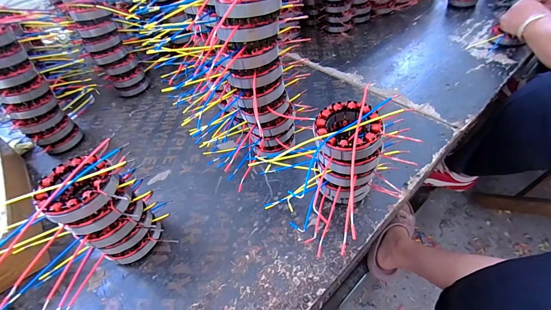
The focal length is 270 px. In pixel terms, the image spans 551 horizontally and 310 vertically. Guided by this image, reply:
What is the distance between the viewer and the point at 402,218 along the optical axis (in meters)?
0.757

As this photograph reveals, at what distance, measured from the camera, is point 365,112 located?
357 millimetres

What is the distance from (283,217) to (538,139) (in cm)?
55.9

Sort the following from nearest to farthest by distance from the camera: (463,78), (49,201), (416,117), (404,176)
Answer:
(49,201) < (404,176) < (416,117) < (463,78)

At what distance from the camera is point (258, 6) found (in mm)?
325

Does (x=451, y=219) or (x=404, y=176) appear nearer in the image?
(x=404, y=176)

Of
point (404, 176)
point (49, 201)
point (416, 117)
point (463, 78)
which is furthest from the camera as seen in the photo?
point (463, 78)

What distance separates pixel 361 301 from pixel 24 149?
97.2 centimetres

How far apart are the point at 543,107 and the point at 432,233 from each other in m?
0.560

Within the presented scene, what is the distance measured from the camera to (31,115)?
21.23 inches

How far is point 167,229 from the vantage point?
1.483ft

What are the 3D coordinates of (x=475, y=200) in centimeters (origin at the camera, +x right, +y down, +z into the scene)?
(71.5, 16.2, 96.9)

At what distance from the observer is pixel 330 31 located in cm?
86.1

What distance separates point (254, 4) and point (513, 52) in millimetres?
717

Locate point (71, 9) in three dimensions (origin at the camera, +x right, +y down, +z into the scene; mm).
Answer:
(-450, -322, 589)

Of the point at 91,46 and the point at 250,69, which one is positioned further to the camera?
the point at 91,46

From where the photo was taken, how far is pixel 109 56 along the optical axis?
2.173 ft

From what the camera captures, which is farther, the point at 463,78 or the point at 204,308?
the point at 463,78

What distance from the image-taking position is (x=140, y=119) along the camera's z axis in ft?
2.199

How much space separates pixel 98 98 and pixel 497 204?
128.5 cm

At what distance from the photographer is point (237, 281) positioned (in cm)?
38.8

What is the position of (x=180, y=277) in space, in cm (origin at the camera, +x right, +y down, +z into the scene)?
(-13.9, 17.9, 40.0)

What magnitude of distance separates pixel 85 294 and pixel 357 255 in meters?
0.397
